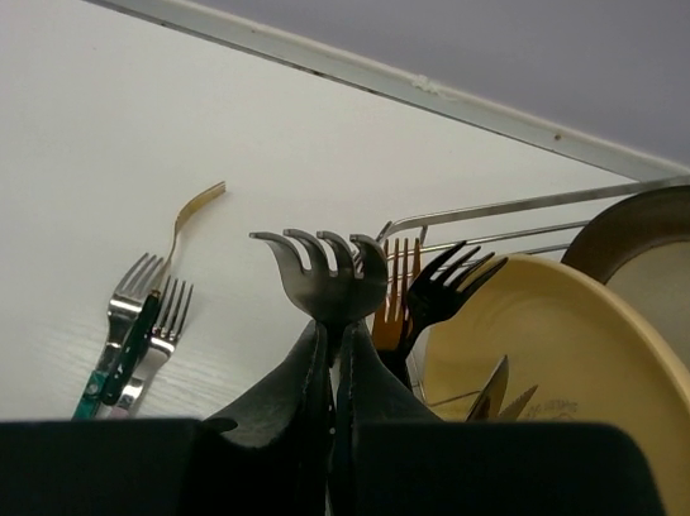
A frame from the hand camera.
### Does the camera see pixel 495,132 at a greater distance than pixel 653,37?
Yes.

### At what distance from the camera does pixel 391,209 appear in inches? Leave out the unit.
17.1

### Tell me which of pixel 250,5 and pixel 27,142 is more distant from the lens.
pixel 250,5

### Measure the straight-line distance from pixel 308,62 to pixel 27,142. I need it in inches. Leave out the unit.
10.4

